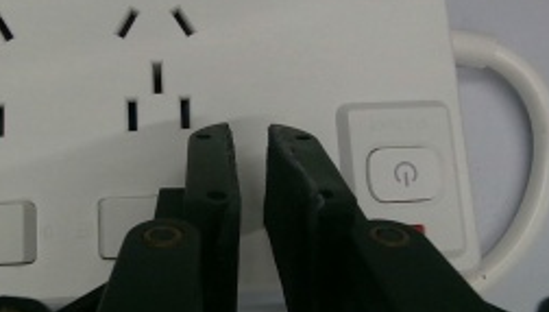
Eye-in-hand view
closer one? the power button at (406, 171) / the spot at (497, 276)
power button at (406, 171)

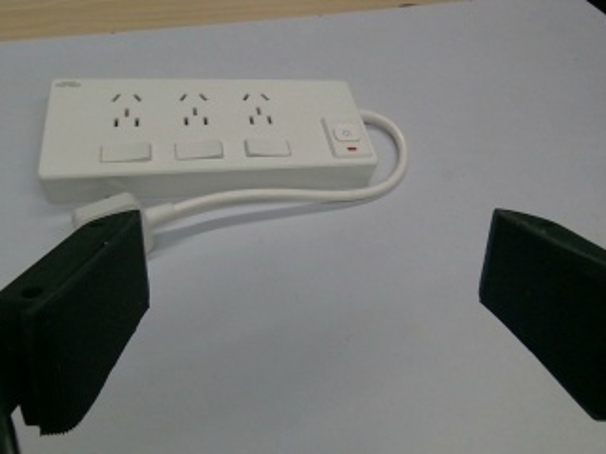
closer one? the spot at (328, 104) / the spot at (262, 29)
spot at (328, 104)

